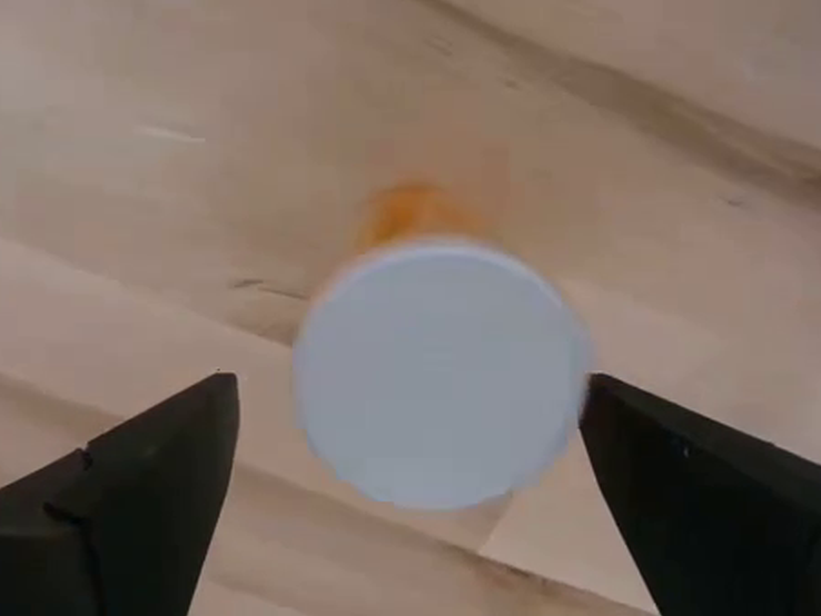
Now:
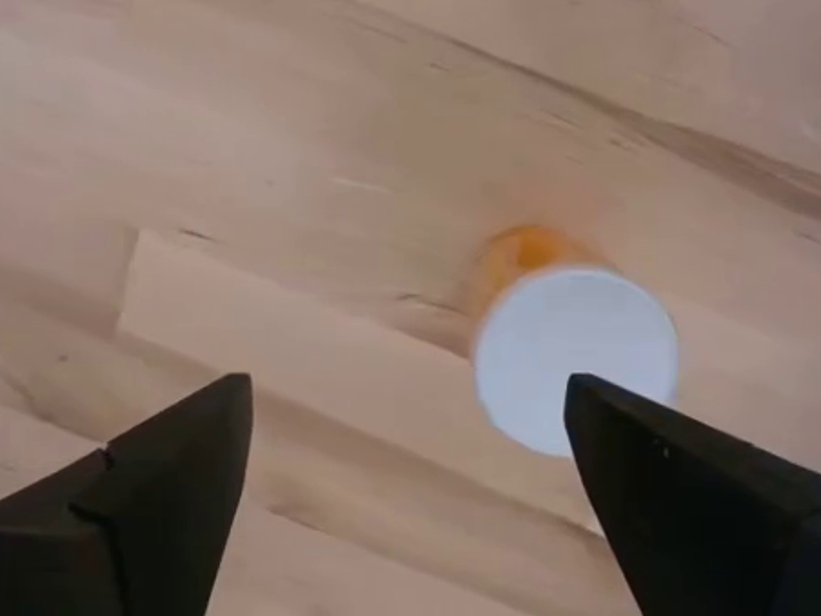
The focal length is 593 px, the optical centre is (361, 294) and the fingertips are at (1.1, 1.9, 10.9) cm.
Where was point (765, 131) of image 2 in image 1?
[694, 72]
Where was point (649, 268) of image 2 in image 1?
[550, 245]
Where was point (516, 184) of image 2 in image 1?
[384, 135]
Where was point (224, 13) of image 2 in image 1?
out of view
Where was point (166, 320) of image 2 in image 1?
out of view
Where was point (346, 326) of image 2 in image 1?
[170, 320]
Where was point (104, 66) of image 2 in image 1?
out of view
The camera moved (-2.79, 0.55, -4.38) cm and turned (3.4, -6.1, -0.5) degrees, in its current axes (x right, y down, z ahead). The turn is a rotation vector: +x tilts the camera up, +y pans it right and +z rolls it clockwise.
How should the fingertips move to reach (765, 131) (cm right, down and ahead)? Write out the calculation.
In image 1: (694, 72)
Lens distortion: small
Corrected for the turn = (694, 72) rotated by (-3.4, 6.1, 0.5) degrees = (776, 101)
Parallax in y = 101 - 131 = -30 px
Pixels from centre = 101 - 294 = -193 px
Depth = (focal length * move down - pixels from centre * move ahead) / parallax = (593 * 0.55 - (-193) * (-4.38)) / (-30) = (326.15 - 845.34) / (-30) = -519.19 / (-30) = 17.3 cm
Right of the camera: about 12.0 cm
Down from the camera: about -4.8 cm
Offset = (right, down, depth) - fingertips = (12.0, -4.8, 17.3) - (1.1, 1.9, 10.9) = (10.9, -6.7, 6.4) cm
Is that point where the fingertips would close? no
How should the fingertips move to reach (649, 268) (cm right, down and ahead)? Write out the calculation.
In image 1: (550, 245)
Lens distortion: small
Corrected for the turn = (550, 245) rotated by (-3.4, 6.1, 0.5) degrees = (622, 281)
Parallax in x = 622 - 649 = -27 px
Pixels from centre = 622 - 361 = 261 px
Depth = (focal length * move right - pixels from centre * move ahead) / parallax = (593 * (-2.79) - 261 * (-4.38)) / (-27) = (-1654.47 - (-1143.18)) / (-27) = -511.29 / (-27) = 18.9 cm
Right of the camera = (x - centre x) * depth / focal length = (649 - 361) * 18.9 / 593 = 9.2 cm
Down from the camera = (y - centre y) * depth / focal length = (268 - 294) * 18.9 / 593 = -0.8 cm
Offset = (right, down, depth) - fingertips = (9.2, -0.8, 18.9) - (1.1, 1.9, 10.9) = (8.1, -2.7, 8.0) cm
Is that point where the fingertips would close? no
